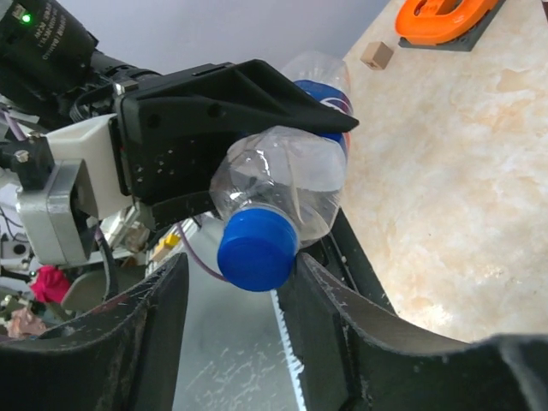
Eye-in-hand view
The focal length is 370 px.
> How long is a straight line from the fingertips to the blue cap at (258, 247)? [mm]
15
